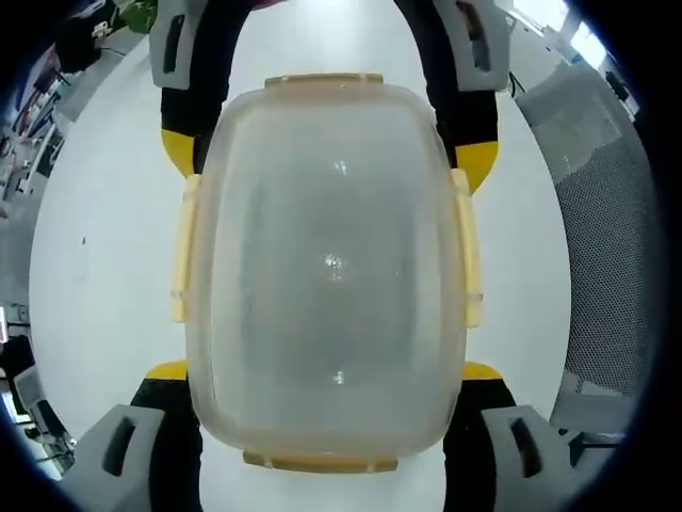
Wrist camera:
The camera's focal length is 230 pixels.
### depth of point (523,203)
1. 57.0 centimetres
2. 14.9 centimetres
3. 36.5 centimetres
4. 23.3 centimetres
2.

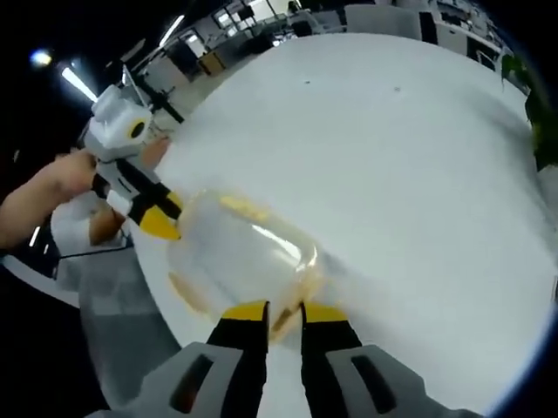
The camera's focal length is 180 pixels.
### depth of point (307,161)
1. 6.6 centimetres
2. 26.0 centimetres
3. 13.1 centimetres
2.

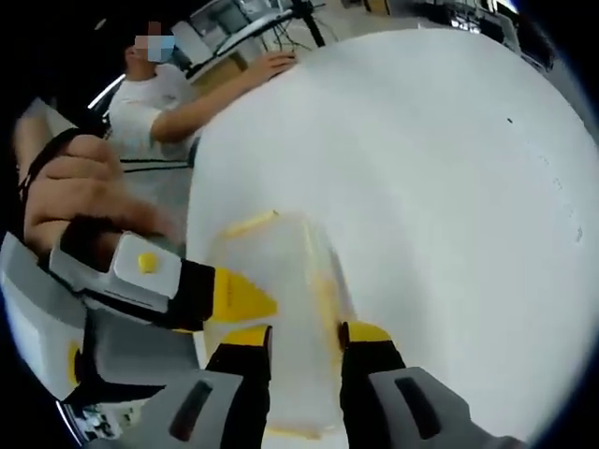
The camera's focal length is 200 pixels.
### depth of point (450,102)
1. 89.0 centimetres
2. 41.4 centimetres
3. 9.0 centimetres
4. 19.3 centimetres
4.

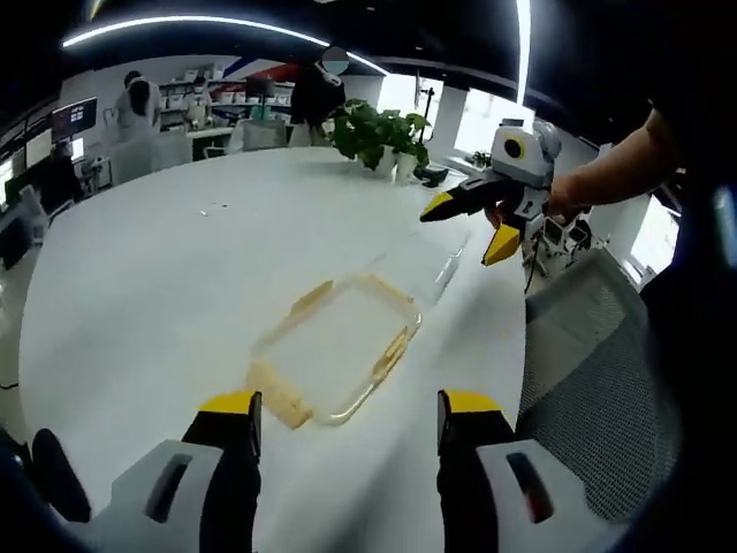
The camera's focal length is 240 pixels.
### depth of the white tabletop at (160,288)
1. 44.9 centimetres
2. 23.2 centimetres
2.

